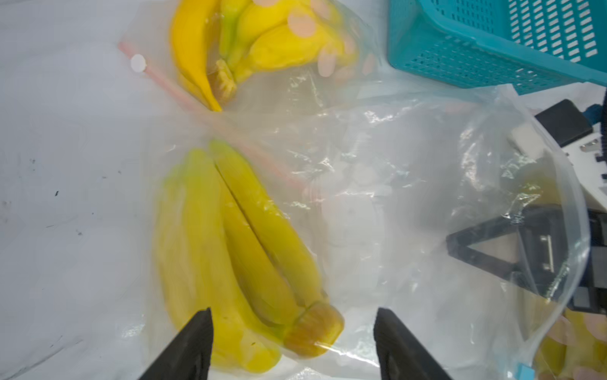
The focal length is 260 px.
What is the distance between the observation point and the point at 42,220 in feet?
0.693

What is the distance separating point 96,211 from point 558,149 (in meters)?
0.381

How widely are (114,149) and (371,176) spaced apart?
0.263 meters

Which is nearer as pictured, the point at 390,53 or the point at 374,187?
the point at 374,187

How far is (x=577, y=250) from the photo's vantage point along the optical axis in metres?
0.189

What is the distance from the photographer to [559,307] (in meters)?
0.196

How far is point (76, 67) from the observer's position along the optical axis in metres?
0.235

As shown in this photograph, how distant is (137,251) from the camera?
22.6 cm

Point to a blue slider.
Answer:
(525, 374)

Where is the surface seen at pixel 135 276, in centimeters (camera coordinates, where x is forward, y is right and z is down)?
(22.3, -14.7, 7.1)

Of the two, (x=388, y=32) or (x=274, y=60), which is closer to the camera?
(x=274, y=60)

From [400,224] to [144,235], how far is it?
26.2cm

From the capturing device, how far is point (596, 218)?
0.620 feet

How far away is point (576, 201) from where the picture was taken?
19.2 cm

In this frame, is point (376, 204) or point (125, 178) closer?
point (125, 178)

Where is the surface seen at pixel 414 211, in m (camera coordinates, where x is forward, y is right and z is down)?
(0.304, 0.128, 0.022)

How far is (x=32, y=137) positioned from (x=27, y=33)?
0.321 ft

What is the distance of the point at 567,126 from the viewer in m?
0.200
